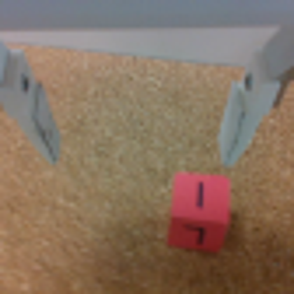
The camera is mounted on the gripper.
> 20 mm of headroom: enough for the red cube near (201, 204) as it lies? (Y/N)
N.
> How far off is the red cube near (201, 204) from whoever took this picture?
Approximately 225 mm.
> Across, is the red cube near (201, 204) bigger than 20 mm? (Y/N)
Y.
